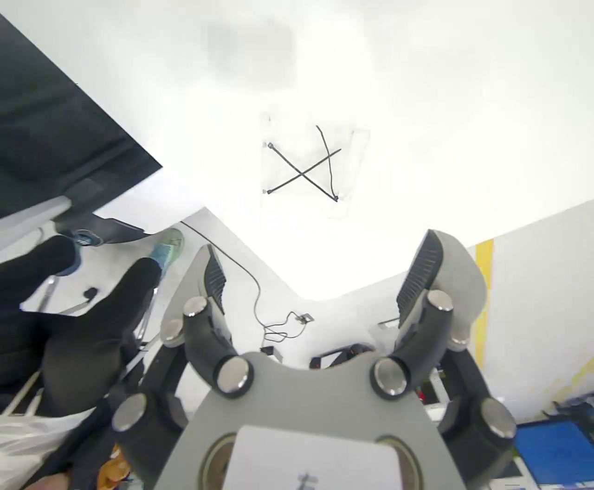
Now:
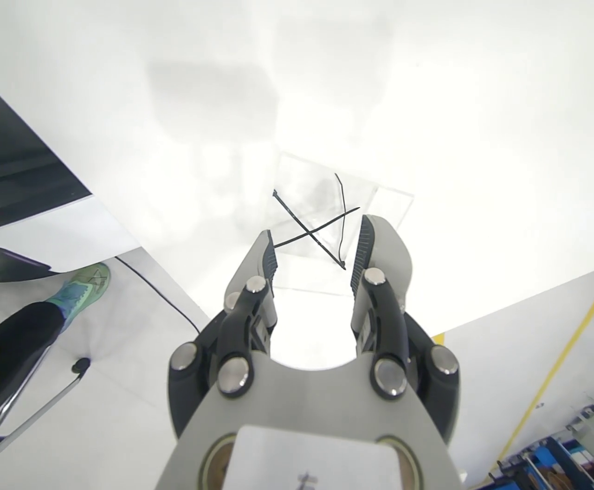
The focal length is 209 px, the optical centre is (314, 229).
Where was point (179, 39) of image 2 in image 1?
[181, 39]
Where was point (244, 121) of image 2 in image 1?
[236, 91]
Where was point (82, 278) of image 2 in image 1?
[165, 240]
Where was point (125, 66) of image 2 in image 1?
[154, 68]
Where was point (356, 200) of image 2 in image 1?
[336, 142]
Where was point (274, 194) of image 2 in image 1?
[270, 145]
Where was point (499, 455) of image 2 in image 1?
[554, 395]
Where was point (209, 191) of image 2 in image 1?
[225, 151]
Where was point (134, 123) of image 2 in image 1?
[168, 108]
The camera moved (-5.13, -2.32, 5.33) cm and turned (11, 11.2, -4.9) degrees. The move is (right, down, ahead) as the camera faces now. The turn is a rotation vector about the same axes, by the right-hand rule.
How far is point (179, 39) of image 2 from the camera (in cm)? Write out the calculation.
Same point in image 1: (181, 39)
Lens distortion: small
With the camera's turn undone = (181, 39) rotated by (-11, -11.2, 4.9) degrees = (158, 71)
Shift in y = 71 − 39 = 32 px
Pixels from centre = 71 − 229 = -158 px
Depth = (focal length × move down − pixels from centre × move ahead) / shift = (209 × (-2.32) − (-158) × 5.33) / 32 = (-484.88 − (-842.14)) / 32 = 357.26 / 32 = 11.2 cm
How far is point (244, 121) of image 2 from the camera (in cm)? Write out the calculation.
Same point in image 1: (236, 91)
Lens distortion: small
With the camera's turn undone = (236, 91) rotated by (-11, -11.2, 4.9) degrees = (207, 126)
Shift in x = 207 − 244 = -37 px
Pixels from centre = 207 − 314 = -107 px
Depth = (focal length × move right − pixels from centre × move ahead) / shift = (209 × (-5.13) − (-107) × 5.33) / (-37) = (-1072.17 − (-570.31)) / (-37) = -501.86 / (-37) = 13.6 cm
